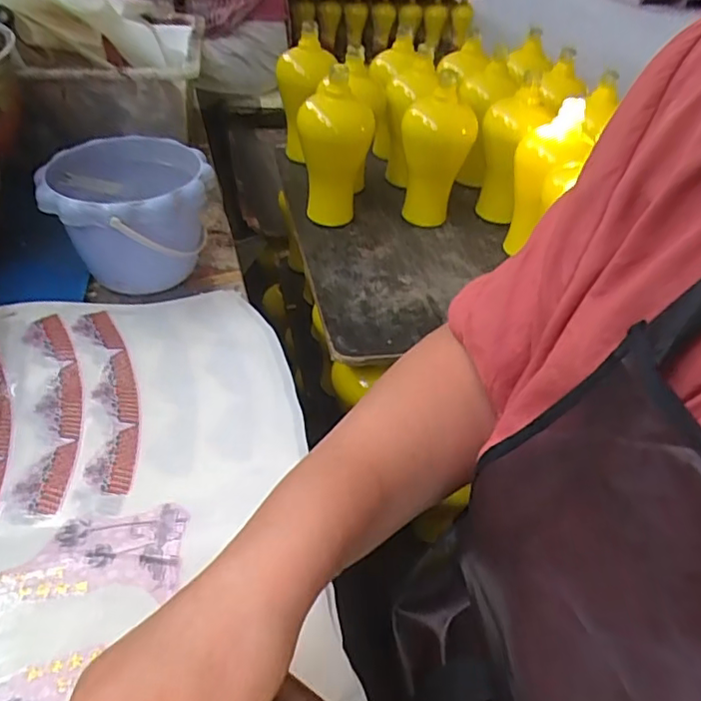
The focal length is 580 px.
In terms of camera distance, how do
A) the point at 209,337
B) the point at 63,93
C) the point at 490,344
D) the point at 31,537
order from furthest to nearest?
the point at 63,93, the point at 209,337, the point at 31,537, the point at 490,344

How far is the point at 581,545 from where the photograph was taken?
215mm

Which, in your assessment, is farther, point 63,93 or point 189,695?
point 63,93

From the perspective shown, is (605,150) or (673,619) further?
(605,150)

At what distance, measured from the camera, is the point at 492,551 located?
0.260 meters

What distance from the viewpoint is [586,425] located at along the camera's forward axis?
8.88 inches

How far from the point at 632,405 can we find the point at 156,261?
0.468 meters

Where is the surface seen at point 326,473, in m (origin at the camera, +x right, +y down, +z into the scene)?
(-0.011, 0.058, 0.273)

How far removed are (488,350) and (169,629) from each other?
21.0cm

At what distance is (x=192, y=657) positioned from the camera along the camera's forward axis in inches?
8.16

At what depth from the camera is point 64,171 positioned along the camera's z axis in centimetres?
56.8

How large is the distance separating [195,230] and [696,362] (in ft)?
1.515

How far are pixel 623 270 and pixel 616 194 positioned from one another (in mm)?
31

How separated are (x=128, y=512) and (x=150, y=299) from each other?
0.826 feet

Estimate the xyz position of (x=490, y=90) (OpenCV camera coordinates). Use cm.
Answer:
(22.6, -42.0, 93.8)

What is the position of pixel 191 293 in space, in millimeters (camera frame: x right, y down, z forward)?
(-164, -59, 597)

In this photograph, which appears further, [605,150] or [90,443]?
[90,443]

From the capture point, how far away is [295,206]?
0.884 meters

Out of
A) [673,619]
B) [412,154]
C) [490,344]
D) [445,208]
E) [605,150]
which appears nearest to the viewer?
[673,619]

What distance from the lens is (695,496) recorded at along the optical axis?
18.4 cm

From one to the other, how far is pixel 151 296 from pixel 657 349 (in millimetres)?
495

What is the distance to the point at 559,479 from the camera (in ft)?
0.745

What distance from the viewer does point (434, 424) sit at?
31.7 centimetres
